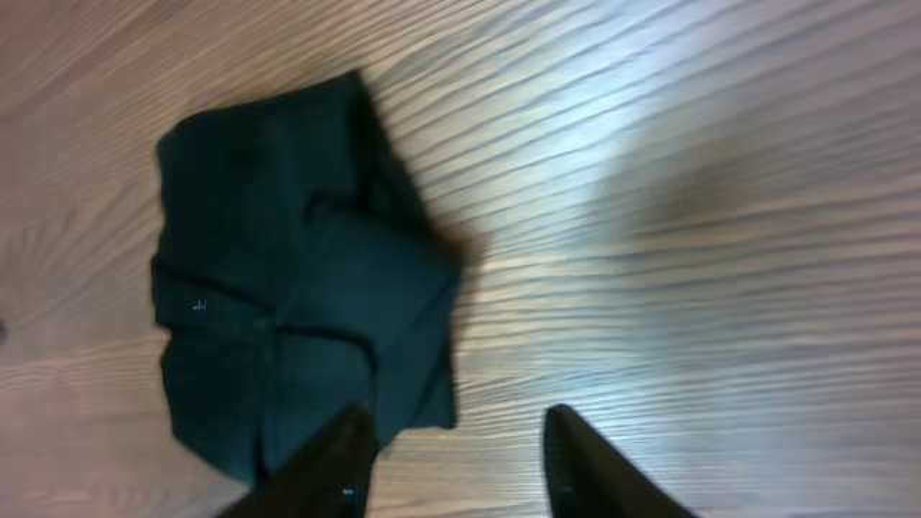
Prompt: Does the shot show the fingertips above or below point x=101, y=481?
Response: above

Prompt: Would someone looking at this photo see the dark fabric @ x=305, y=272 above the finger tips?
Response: yes

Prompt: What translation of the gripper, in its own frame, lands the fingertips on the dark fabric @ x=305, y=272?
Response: 8.7 centimeters to the left; 4.8 centimeters down; 16.7 centimeters forward

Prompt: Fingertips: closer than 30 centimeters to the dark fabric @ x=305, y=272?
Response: yes

